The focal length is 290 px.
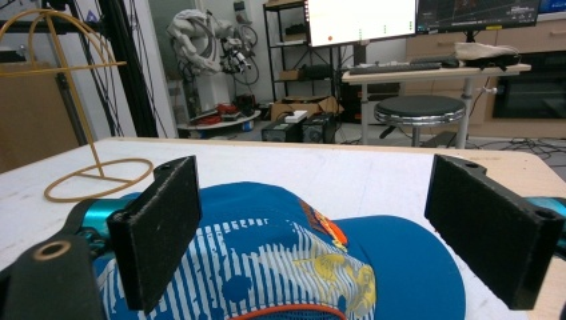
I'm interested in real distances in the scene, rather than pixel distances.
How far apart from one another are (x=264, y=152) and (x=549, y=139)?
2.539 metres

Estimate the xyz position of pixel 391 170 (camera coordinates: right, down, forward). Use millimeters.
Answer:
(153, 15, 408)

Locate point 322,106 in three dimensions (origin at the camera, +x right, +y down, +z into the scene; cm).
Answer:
(36.9, -50.4, 273.7)

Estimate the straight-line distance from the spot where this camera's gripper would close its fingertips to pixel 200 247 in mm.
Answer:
55

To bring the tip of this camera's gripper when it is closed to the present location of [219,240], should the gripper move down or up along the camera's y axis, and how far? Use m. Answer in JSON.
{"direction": "down", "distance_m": 0.029}

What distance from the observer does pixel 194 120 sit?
307.1 cm

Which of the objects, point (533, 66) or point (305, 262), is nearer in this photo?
point (305, 262)

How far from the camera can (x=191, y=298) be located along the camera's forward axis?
0.115 metres

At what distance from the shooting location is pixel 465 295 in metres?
0.193

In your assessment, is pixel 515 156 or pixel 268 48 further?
pixel 268 48

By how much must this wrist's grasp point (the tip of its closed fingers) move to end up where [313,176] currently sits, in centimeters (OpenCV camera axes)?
(3.4, 1.8, 30.2)

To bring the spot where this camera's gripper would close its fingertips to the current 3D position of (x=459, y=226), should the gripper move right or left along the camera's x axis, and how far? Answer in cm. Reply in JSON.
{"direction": "right", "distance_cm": 4.3}

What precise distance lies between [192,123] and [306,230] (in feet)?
10.141

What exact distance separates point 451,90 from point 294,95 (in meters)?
1.813

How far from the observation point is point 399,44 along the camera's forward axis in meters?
2.676

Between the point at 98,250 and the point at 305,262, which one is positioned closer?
the point at 98,250

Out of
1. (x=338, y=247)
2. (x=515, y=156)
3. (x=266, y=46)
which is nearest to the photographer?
(x=338, y=247)

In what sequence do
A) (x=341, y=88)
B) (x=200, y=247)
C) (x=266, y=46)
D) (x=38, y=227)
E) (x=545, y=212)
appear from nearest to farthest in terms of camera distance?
(x=545, y=212)
(x=200, y=247)
(x=38, y=227)
(x=341, y=88)
(x=266, y=46)

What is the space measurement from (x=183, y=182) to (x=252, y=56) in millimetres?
3639

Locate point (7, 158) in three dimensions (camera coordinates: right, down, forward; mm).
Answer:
(-1528, -8, 1597)

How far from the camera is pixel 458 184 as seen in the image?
0.280 feet

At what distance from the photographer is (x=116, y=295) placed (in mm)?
93

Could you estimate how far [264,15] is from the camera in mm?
3168

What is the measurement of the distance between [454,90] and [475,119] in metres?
0.344

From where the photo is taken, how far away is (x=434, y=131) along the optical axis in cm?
251.8

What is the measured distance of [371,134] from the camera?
2.629 m

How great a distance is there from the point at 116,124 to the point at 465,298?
1502 millimetres
